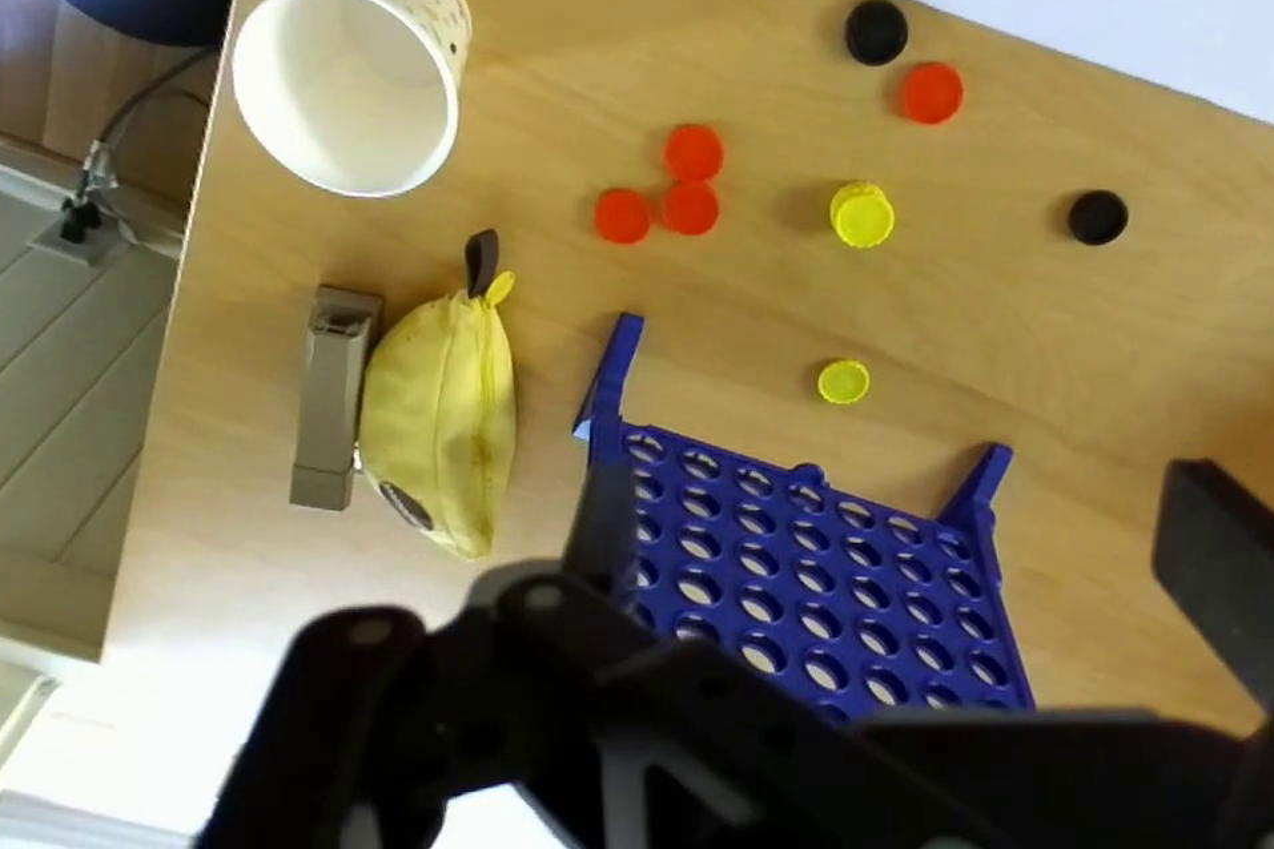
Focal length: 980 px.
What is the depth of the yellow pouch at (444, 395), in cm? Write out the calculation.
Real span ≈ 8.8 cm
Opposite edges: (364, 395), (514, 395)
Span in pixels = 514 - 364 = 150 px
Depth = focal length × real span / span in pixels = 980 × 8.8 / 150 = 57.5 cm
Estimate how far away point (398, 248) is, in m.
0.57
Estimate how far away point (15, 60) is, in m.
1.33
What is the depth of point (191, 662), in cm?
78.9
